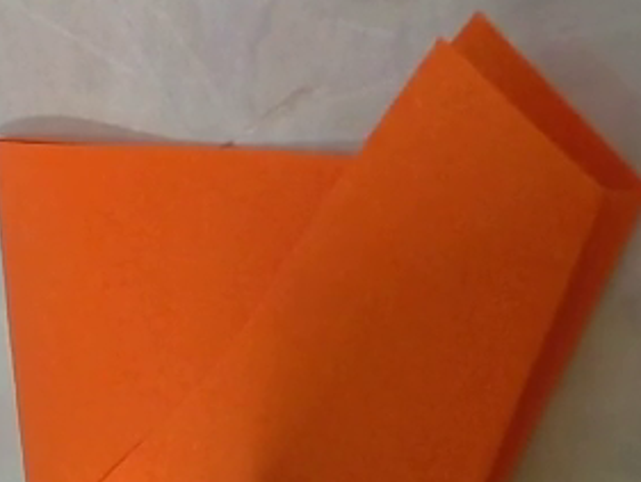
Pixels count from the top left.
Query: the depth at the spot at (169, 103)?
Options: 8.9 centimetres | 24.4 centimetres | 14.7 centimetres
Result: 8.9 centimetres
Query: Report the depth value at the spot at (5, 115).
Options: 18.7 centimetres | 10.6 centimetres
Result: 10.6 centimetres
Query: Could you estimate how far the spot at (386, 453) is from the camera?
Options: 13.7 centimetres | 7.9 centimetres | 23.9 centimetres | 4.5 centimetres
Result: 7.9 centimetres
Query: Tell me if the spot at (199, 172) is farther away than the spot at (639, 110).
Options: Yes | No
Result: Yes
Query: How much depth separates the spot at (388, 270) from the spot at (30, 446)?
Options: 18.8 centimetres | 8.6 centimetres | 1.8 centimetres | 3.9 centimetres
Result: 3.9 centimetres
Query: Say how far the spot at (30, 446) is from the spot at (386, 453).
Options: 10.9 centimetres | 5.7 centimetres | 1.5 centimetres | 3.0 centimetres
Result: 5.7 centimetres
Query: Calculate the distance from the spot at (169, 103) to the spot at (5, 115).
Options: 5.1 centimetres | 2.9 centimetres
Result: 2.9 centimetres
